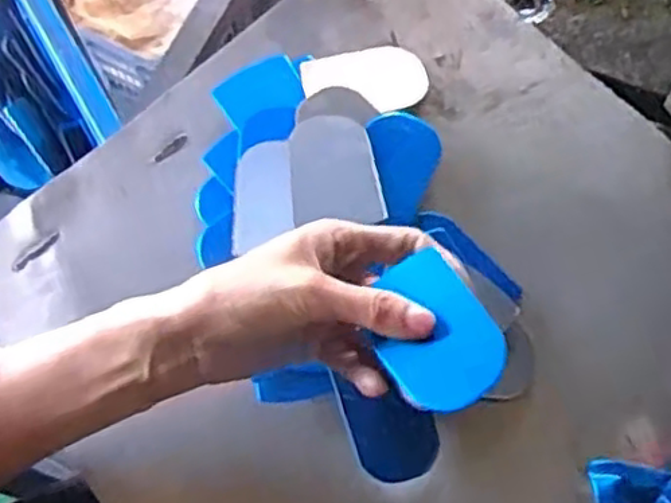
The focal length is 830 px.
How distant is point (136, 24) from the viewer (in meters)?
1.52

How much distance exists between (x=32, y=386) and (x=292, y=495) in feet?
0.44

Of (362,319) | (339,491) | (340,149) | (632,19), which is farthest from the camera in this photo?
(632,19)

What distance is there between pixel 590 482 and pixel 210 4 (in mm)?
539

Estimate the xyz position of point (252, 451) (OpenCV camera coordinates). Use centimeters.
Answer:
(-4.1, 9.7, 40.2)

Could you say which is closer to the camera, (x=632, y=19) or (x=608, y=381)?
(x=608, y=381)

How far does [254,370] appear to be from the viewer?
352mm

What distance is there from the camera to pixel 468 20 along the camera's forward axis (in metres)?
0.48

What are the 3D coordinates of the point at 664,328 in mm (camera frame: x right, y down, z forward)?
(164, 38, 416)

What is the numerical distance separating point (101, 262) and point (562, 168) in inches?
10.01

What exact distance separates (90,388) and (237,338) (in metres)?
0.07

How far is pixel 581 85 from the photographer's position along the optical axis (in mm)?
469

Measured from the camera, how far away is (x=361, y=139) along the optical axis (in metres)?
0.44

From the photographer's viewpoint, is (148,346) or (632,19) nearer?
(148,346)

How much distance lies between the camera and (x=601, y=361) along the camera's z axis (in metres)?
0.42

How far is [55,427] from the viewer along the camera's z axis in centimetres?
35.5

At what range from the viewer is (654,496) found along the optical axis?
14.96 inches

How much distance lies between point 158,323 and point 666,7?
35.4 cm

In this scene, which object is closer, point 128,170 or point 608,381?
point 608,381

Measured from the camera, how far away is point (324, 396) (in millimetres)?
403

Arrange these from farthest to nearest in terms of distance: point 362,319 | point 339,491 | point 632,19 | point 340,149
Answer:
1. point 632,19
2. point 340,149
3. point 339,491
4. point 362,319

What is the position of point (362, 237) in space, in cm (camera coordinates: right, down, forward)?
(1.2, -0.6, 36.2)

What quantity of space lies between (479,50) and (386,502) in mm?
258
